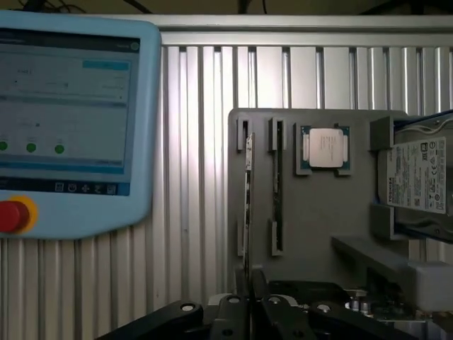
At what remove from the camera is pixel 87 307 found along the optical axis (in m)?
0.31

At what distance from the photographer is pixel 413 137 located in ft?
0.83

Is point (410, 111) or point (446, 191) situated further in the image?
point (410, 111)

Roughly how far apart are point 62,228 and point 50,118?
0.370ft

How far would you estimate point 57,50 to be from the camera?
286 mm

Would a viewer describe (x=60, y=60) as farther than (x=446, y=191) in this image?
Yes

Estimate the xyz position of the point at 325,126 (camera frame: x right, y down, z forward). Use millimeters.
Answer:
(113, -52, 315)

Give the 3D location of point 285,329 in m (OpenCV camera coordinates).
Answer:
(0.018, 0.048, 0.086)

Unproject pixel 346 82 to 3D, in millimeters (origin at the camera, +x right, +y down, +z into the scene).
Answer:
(141, -107, 325)

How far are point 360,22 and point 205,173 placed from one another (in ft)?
0.84

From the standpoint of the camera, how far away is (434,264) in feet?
0.61

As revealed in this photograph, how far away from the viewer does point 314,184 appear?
31.5 centimetres

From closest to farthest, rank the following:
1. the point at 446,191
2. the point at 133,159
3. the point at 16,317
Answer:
1. the point at 446,191
2. the point at 133,159
3. the point at 16,317

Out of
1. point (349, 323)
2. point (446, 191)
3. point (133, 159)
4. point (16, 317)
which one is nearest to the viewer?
point (349, 323)

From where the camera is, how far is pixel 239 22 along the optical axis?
12.63 inches

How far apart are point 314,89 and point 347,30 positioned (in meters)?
0.08

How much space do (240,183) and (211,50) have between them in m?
0.16

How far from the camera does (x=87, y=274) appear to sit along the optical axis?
0.31 metres

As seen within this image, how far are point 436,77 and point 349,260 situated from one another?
242 millimetres

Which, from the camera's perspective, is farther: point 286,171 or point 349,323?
point 286,171

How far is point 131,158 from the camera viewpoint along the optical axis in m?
0.28

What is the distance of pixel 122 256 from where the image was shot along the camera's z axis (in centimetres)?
31.4

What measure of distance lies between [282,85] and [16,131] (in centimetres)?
29.0
